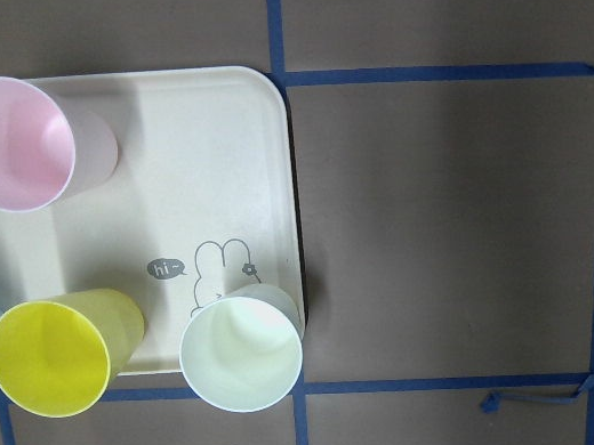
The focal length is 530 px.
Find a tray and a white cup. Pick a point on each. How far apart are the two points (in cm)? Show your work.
Tray: at (190, 223), depth ≈ 39.8 cm
White cup: at (240, 359), depth ≈ 39.8 cm
Gap across the image ≈ 11.0 cm
Depth gap = 39.8 - 39.8 = 0.0 cm
Straight-line distance = √(gap across the image² + depth gap²) = √(11.0² + 0.0²) = 11.0 cm
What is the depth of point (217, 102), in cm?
37.9
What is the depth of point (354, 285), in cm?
41.1
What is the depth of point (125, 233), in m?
0.398
